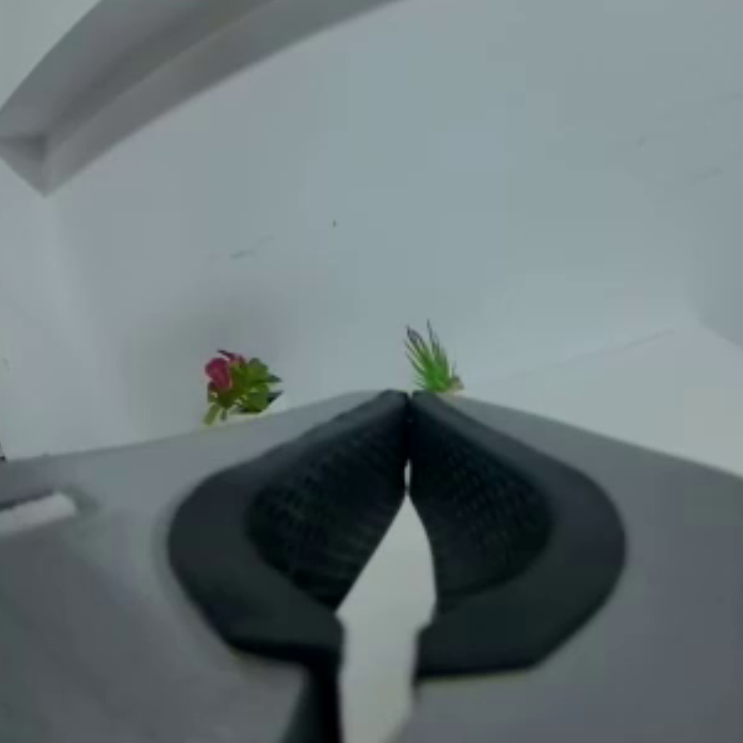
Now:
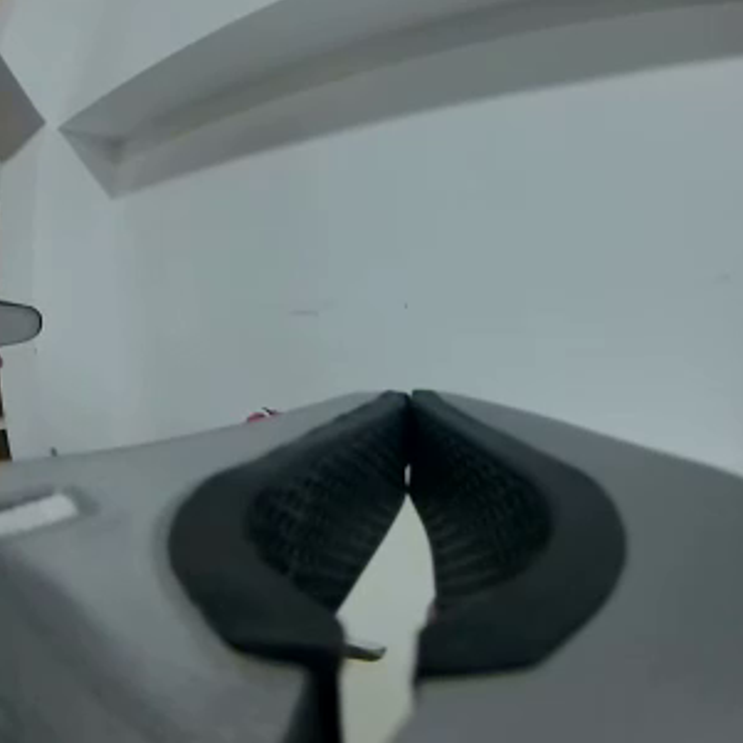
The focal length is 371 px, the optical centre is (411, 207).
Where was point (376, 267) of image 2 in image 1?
[300, 194]
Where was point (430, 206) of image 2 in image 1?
[340, 123]
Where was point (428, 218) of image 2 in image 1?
[340, 135]
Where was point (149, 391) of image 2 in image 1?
[120, 373]
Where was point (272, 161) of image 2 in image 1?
[186, 115]
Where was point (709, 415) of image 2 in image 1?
[650, 283]
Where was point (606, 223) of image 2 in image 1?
[512, 108]
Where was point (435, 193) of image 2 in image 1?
[343, 110]
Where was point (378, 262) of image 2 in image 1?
[301, 189]
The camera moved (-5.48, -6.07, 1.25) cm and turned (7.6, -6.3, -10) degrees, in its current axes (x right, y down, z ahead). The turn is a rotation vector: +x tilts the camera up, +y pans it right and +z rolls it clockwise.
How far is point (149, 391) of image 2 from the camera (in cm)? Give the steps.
Match in image 1: (120, 373)
Lens distortion: too large to triangulate
Estimated depth ≈ 68.6 cm
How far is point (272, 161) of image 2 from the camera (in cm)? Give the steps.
Match in image 1: (186, 115)
Lens distortion: too large to triangulate
Estimated depth ≈ 64.2 cm
